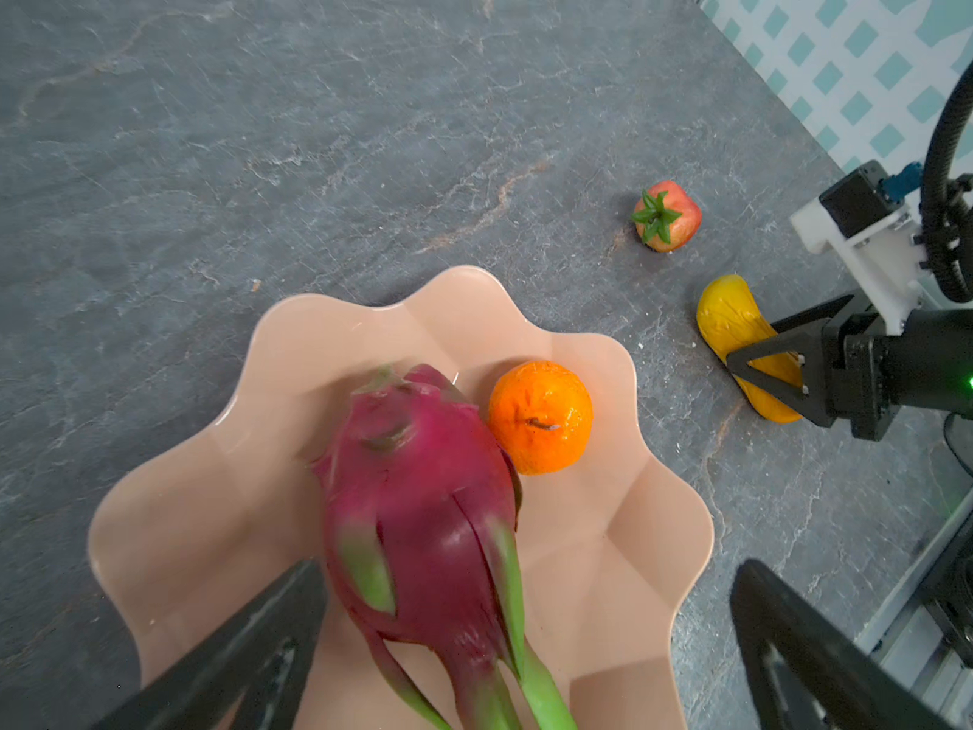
Q1. If someone dragged the orange at [540, 417] to the strawberry at [666, 221], would that drag bring the object closer to the camera or farther from it?
A1. farther

Q2. The dragon fruit at [415, 469] is the target. Which way does the strawberry at [666, 221] have to move in the image to reach it, right or left?
A2. left

Q3. When the fruit bowl at [208, 521] is moved to the orange at [540, 417], does it go right or left in the photo?
A3. right

Q4. Keeping the camera still, which direction would the yellow fruit at [731, 320] have to move to be centred left-to-right in the image? Answer left or right.
A4. left

Q5. Would a robot that picked up the fruit bowl at [208, 521] and carried it to the yellow fruit at [731, 320] need to move it farther from the camera or closer to the camera?
A5. farther

Q6. Compared to the dragon fruit at [415, 469], which way vertically is the yellow fruit at [731, 320] in the image, down or up?
A6. up

Q7. Destination is the yellow fruit at [731, 320]. Moving the dragon fruit at [415, 469] there: closer to the camera or farther from the camera?
A7. farther

